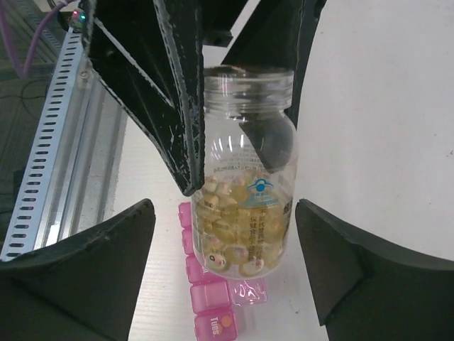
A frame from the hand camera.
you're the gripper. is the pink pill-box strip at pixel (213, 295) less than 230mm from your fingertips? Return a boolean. true
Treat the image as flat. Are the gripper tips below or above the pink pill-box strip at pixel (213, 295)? above
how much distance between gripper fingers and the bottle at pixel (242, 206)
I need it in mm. approx. 34mm
